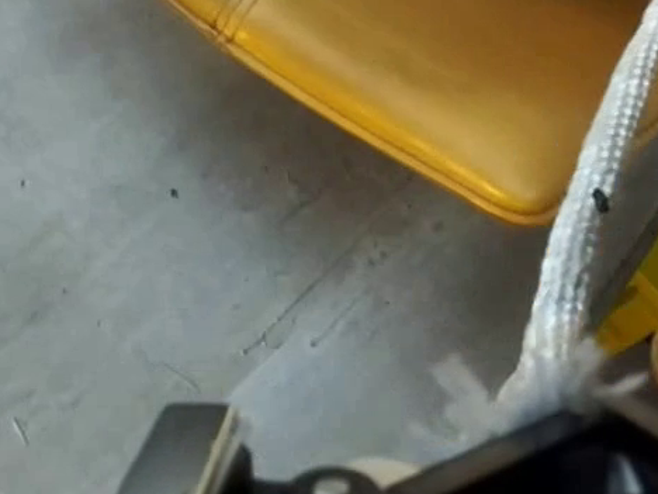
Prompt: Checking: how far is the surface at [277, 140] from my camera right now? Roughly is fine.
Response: Maybe 69 cm.

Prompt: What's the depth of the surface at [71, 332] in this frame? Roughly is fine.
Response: About 56 cm.

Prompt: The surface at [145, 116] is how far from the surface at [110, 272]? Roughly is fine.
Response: Around 11 cm.

